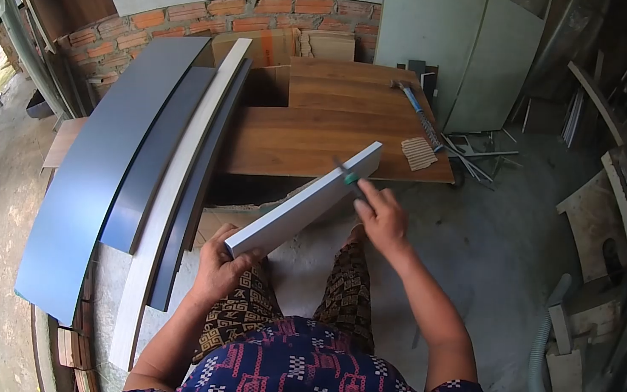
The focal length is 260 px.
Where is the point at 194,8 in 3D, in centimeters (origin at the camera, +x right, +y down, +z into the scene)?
(-49.3, -78.9, 81.0)

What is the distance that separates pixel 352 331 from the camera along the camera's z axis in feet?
1.739

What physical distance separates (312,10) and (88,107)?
1.299 metres

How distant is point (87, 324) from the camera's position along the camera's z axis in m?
0.738

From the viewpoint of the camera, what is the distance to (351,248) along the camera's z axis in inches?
40.01

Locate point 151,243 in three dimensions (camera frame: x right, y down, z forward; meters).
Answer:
(-0.305, 0.098, 0.424)

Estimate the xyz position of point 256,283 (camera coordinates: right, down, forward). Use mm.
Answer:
(-126, 202, 562)

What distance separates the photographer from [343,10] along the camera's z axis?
0.974 metres

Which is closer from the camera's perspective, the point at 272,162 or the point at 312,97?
the point at 272,162

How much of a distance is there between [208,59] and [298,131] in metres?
0.694

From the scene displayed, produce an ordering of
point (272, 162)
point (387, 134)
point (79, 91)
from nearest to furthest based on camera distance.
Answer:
point (272, 162), point (387, 134), point (79, 91)

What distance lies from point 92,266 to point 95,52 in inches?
42.33

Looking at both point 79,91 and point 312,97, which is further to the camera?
point 79,91

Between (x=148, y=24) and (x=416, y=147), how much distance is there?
3.906ft

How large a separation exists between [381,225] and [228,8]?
3.427 feet

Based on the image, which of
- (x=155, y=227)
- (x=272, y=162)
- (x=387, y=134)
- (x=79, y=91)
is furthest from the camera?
(x=79, y=91)

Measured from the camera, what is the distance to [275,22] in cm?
96.1

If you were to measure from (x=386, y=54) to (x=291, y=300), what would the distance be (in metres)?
1.139

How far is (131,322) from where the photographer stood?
347 millimetres

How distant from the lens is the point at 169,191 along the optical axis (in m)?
0.470

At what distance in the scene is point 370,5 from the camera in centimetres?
97.2

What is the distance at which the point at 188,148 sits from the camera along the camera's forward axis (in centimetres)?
52.3
